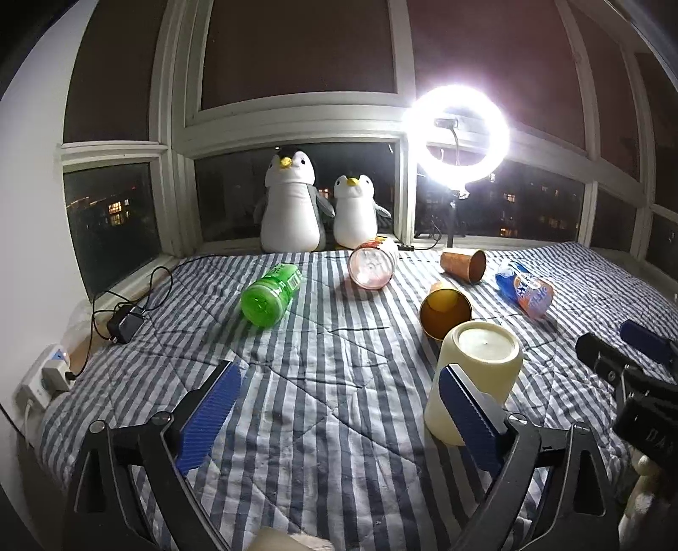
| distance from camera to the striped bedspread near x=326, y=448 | 199mm |
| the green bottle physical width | 59mm |
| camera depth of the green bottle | 360mm |
